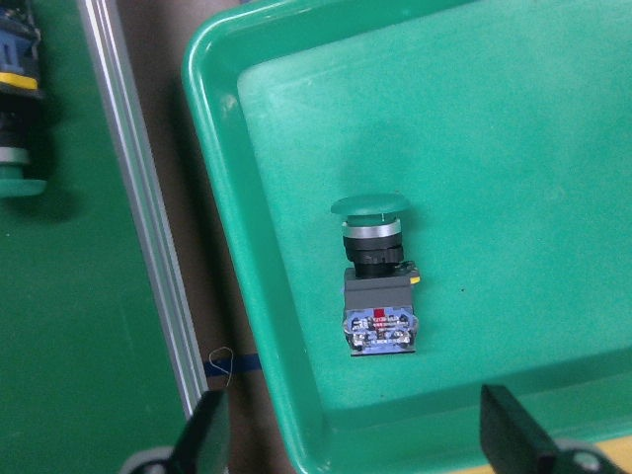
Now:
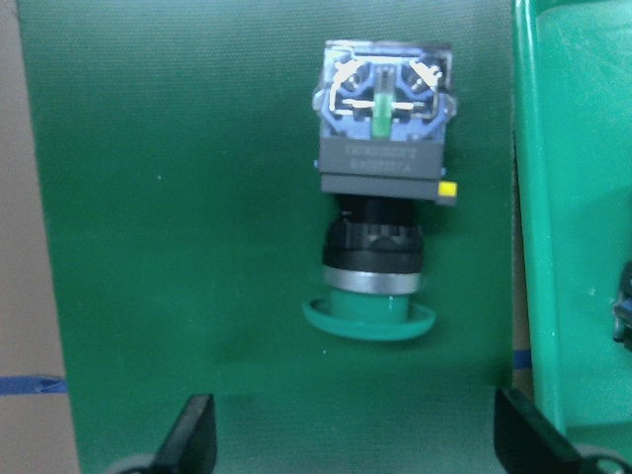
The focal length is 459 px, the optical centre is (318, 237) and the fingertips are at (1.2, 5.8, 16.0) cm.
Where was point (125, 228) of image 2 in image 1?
out of view
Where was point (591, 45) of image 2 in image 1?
[286, 92]
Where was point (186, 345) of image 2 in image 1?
out of view
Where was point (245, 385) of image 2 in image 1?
out of view
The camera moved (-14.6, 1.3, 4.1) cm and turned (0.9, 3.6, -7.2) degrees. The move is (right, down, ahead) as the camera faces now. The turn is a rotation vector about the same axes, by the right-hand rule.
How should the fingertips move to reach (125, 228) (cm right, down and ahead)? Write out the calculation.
Same point in image 1: out of view, so can't triangulate
Estimated depth: about 14.7 cm
Right of the camera = (x - centre x) * depth / focal length = (125 - 318) * 14.7 / 459 = -6.2 cm
Down from the camera = (y - centre y) * depth / focal length = (228 - 237) * 14.7 / 459 = -0.3 cm
Offset = (right, down, depth) - fingertips = (-6.2, -0.3, 14.7) - (1.2, 5.8, 16.0) = (-7.4, -6.1, -1.3) cm
Would closing now pinch that exact spot? no
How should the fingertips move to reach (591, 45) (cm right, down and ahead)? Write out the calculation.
Same point in image 1: (286, 92)
Lens distortion: small
With the camera's turn undone = (286, 92) rotated by (-0.9, -3.6, 7.2) degrees = (275, 94)
Parallax in x = 275 - 591 = -316 px
Pixels from centre = 275 - 318 = -43 px
Depth = (focal length * move right - pixels from centre * move ahead) / parallax = (459 * (-14.6) - (-43) * 4.1) / (-316) = (-6701.4 - (-176.3)) / (-316) = -6525.1 / (-316) = 20.6 cm
Right of the camera = (x - centre x) * depth / focal length = (591 - 318) * 20.6 / 459 = 12.3 cm
Down from the camera = (y - centre y) * depth / focal length = (45 - 237) * 20.6 / 459 = -8.6 cm
Offset = (right, down, depth) - fingertips = (12.3, -8.6, 20.6) - (1.2, 5.8, 16.0) = (11.1, -14.4, 4.6) cm
Would closing now pinch that exact spot? no
